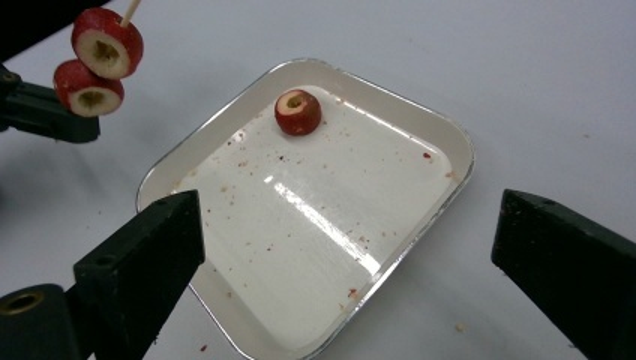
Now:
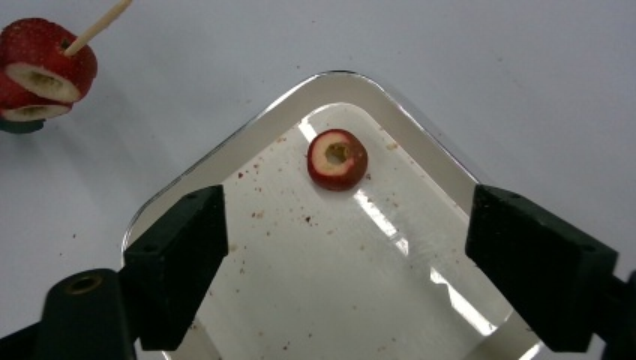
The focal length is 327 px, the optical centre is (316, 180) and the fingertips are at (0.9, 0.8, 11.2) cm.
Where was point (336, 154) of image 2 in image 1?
[294, 102]
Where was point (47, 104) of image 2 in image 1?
[103, 86]
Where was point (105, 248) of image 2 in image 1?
[123, 215]
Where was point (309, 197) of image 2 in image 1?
[281, 144]
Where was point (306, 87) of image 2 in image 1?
[272, 75]
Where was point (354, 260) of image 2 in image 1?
[319, 176]
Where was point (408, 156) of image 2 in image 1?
[352, 104]
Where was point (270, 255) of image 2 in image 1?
[254, 187]
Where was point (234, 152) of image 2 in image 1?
[221, 126]
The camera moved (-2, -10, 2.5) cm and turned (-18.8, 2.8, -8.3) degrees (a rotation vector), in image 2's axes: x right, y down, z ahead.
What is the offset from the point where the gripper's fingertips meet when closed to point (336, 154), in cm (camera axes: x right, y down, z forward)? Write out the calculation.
Match in image 1: (294, 102)
Lens distortion: small
With the camera's turn undone = (294, 102) rotated by (18.8, -2.8, 8.3) degrees = (295, -31)
Disparity in y = -31 - 154 = -185 px
Pixels from centre = -31 - 180 = -211 px
Depth = (focal length * move down - pixels from centre * move ahead) / disparity = (327 * (-10) - (-211) * 2.5) / (-185) = (-3270 - (-527.5)) / (-185) = -2742.5 / (-185) = 14.8 cm
Right of the camera = (x - centre x) * depth / focal length = (336 - 316) * 14.8 / 327 = 0.9 cm
Down from the camera = (y - centre y) * depth / focal length = (154 - 180) * 14.8 / 327 = -1.2 cm
From the fingertips = (right, down, depth) - fingertips = (0.9, -1.2, 14.8) - (0.9, 0.8, 11.2) = (0.0, -2.0, 3.6) cm
Between the fingers? no
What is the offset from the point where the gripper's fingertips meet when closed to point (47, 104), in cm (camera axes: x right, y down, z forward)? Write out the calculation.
Match in image 1: (103, 86)
Lens distortion: small
With the camera's turn undone = (103, 86) rotated by (18.8, -2.8, 8.3) degrees = (63, -96)
Disparity in y = -96 - 104 = -200 px
Pixels from centre = -96 - 180 = -276 px
Depth = (focal length * move down - pixels from centre * move ahead) / disparity = (327 * (-10) - (-276) * 2.5) / (-200) = (-3270 - (-690)) / (-200) = -2580 / (-200) = 12.9 cm
Right of the camera: about -10.8 cm
Down from the camera: about -3.1 cm
From the fingertips = (right, down, depth) - fingertips = (-10.8, -3.1, 12.9) - (0.9, 0.8, 11.2) = (-11.7, -3.9, 1.7) cm
Between the fingers? no
